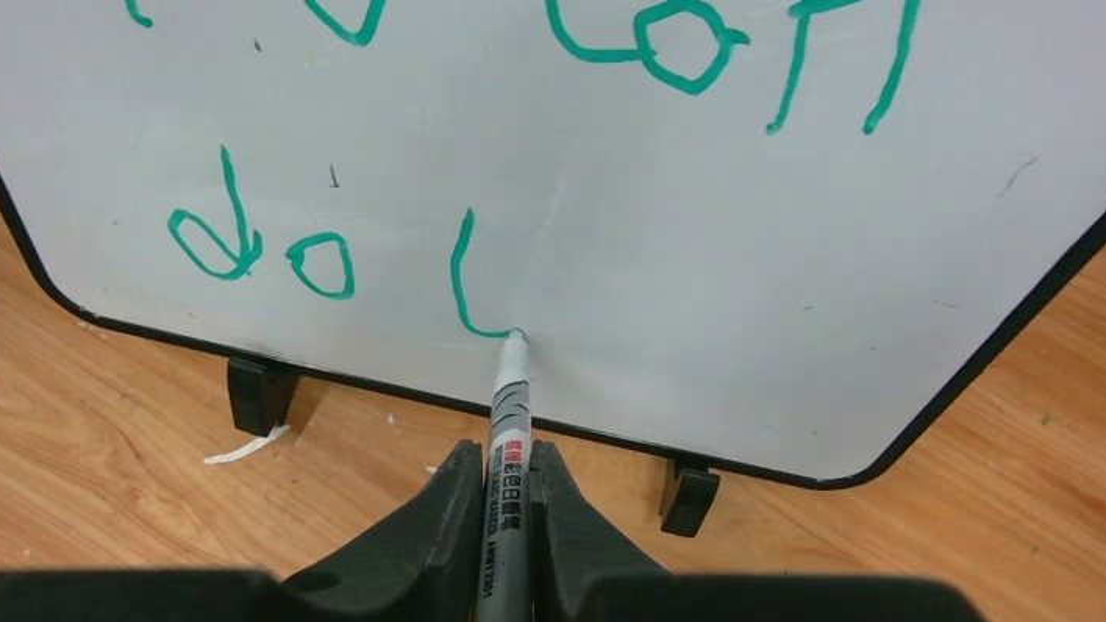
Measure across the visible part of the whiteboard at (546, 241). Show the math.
True size ≈ 30.5 cm
Endpoints: (19, 241), (1100, 241)
Size in pixels = 1100 - 19 = 1081 px
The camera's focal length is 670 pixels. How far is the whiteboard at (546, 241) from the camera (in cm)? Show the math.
Depth = focal length × true size / size in pixels = 670 × 30.5 / 1081 = 18.9 cm
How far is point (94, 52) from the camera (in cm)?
16.5
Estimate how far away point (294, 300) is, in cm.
21.5
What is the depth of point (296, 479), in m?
0.26
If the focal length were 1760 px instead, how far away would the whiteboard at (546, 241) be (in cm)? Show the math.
Depth = focal length × true size / size in pixels = 1760 × 30.5 / 1081 = 49.7 cm
